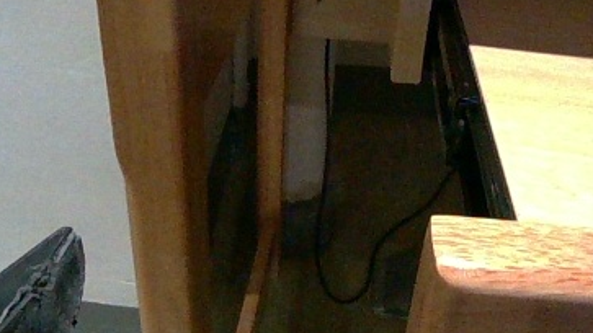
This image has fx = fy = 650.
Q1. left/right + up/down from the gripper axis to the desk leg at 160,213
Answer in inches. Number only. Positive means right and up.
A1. (-3.0, -6.1)

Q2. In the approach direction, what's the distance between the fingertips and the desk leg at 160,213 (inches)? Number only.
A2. 8.3

